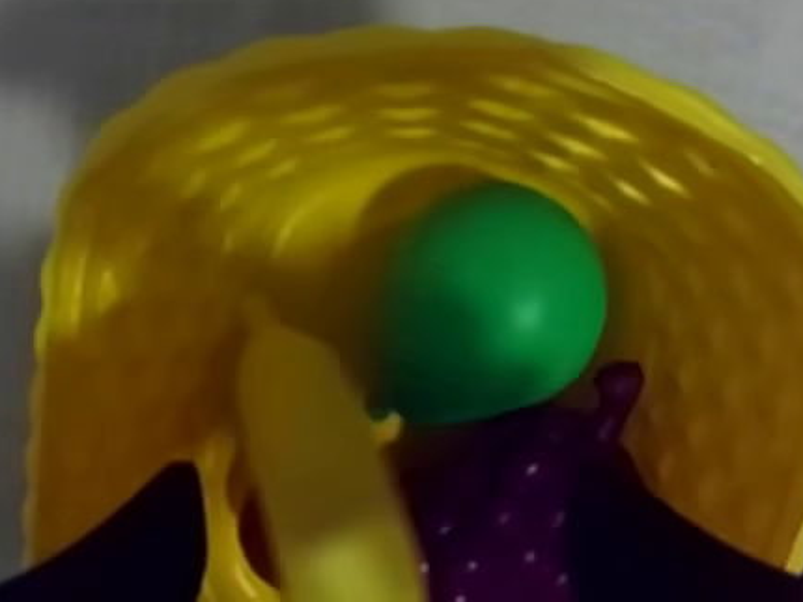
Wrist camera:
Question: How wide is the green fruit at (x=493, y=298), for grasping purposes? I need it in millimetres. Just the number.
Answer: 67

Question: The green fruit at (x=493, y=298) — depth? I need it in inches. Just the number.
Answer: 8.0

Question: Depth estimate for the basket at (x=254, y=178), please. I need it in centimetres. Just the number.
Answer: 20.7

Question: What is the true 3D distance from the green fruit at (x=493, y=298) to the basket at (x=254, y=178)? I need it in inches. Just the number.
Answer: 3.0

